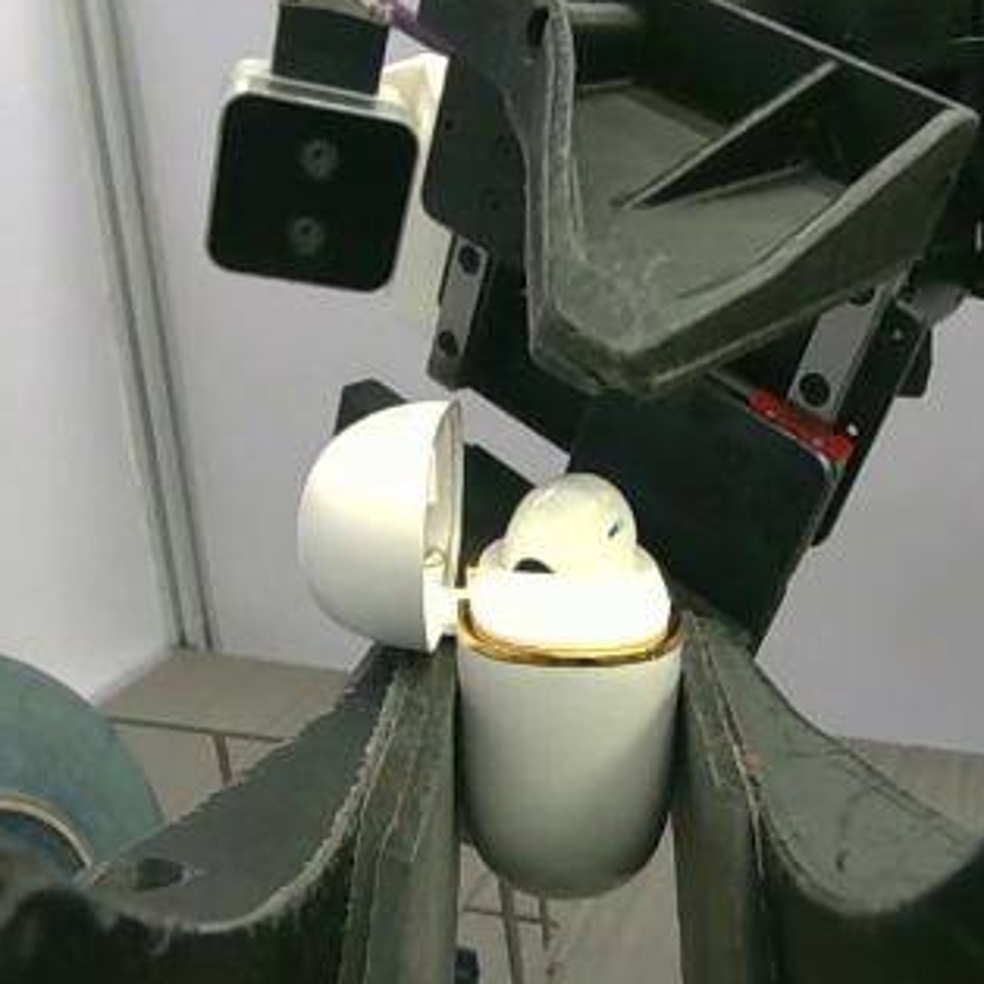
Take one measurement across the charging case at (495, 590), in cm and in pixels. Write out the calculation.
Real span ≈ 5.0 cm
Edge pixels: (380, 410), (657, 843)
Apparent span = √((657 - 380)² + (843 - 410)²) = 514 px
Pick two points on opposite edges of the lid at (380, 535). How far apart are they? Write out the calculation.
Real span ≈ 2.2 cm
Edge pixels: (380, 412), (380, 640)
Apparent span = 640 - 412 = 228 px
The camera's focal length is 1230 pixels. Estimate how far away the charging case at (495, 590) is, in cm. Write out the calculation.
Depth = focal length × real span / apparent span = 1230 × 5.0 / 514 = 12.0 cm
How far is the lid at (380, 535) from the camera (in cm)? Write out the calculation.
Depth = focal length × real span / apparent span = 1230 × 2.2 / 228 = 11.9 cm
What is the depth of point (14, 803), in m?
0.44
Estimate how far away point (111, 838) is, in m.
0.48
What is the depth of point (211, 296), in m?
0.91
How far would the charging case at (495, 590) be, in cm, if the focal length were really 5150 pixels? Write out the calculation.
Depth = focal length × real span / apparent span = 5150 × 5.0 / 514 = 50.1 cm
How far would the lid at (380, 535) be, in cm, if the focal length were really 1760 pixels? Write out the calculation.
Depth = focal length × real span / apparent span = 1760 × 2.2 / 228 = 17.0 cm
